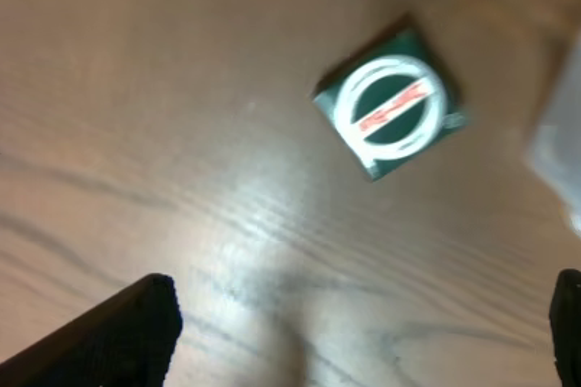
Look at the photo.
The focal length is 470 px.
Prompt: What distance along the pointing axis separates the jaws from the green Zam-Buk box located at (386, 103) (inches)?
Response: The along-axis distance from the fingertips to the green Zam-Buk box located at (386, 103) works out to 6.6 inches.

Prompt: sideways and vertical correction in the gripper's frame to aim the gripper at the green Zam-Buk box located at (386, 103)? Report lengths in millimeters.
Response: To line the gripper up with the green Zam-Buk box located at (386, 103) in its own frame, it should move 18 millimeters to the right and 27 millimeters down.

